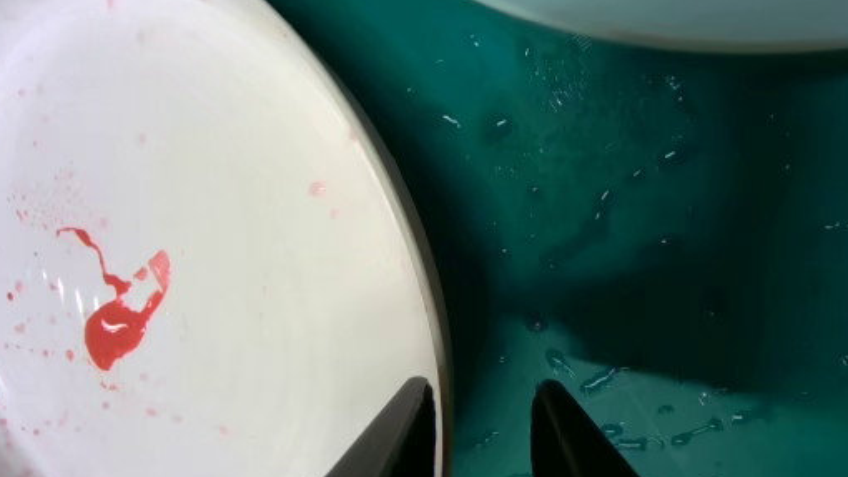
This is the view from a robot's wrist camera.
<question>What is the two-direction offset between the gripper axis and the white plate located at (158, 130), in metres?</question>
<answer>Shift 0.076 metres to the left and 0.036 metres up.</answer>
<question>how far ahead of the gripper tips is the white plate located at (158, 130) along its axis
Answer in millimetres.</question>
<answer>I'd say 51 millimetres.</answer>
